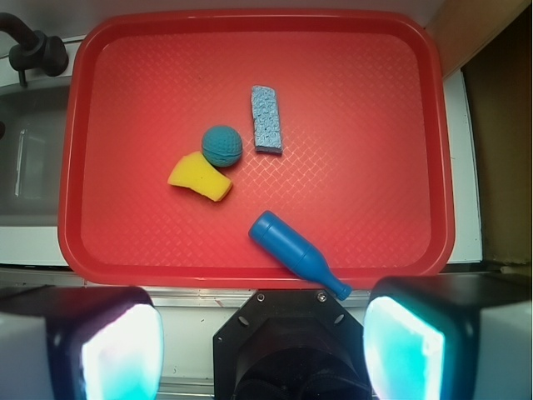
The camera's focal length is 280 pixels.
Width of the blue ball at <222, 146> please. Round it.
Looks like 4 cm.

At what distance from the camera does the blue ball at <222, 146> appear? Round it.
Estimated at 27 cm.

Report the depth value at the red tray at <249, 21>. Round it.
I'd say 31 cm.

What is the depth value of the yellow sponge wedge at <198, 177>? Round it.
27 cm, roughly.

